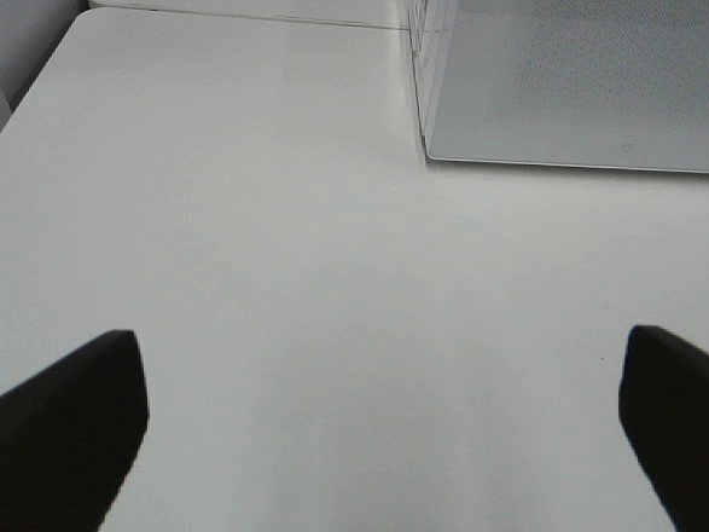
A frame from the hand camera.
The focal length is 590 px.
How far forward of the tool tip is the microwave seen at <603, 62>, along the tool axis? That'd be 332 millimeters.
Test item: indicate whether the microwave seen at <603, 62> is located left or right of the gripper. From what I can see, right.
